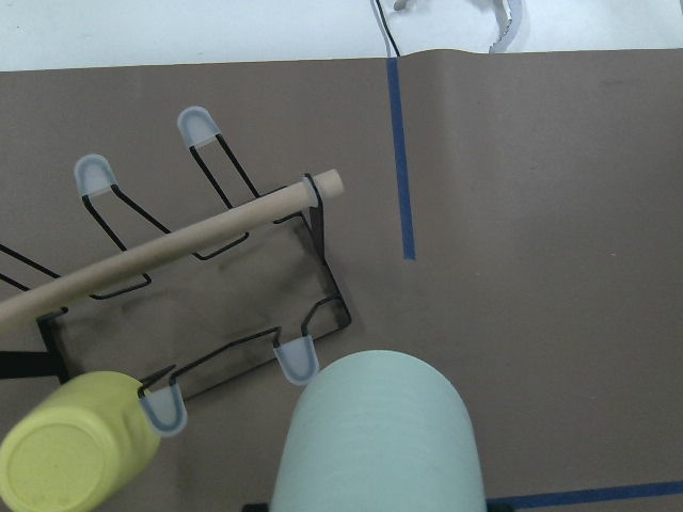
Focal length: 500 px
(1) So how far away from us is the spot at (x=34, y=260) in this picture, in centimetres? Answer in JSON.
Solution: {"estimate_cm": 41.5}
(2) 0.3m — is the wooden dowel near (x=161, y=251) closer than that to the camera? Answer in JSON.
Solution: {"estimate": true}
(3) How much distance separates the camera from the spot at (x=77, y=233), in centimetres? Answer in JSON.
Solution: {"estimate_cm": 42.1}
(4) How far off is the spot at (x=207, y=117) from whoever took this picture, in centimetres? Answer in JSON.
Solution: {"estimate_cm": 28.1}
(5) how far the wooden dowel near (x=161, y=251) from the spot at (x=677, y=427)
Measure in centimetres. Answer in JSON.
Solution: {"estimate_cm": 43.5}
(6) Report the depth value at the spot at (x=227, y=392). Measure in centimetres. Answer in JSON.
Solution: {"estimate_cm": 40.3}
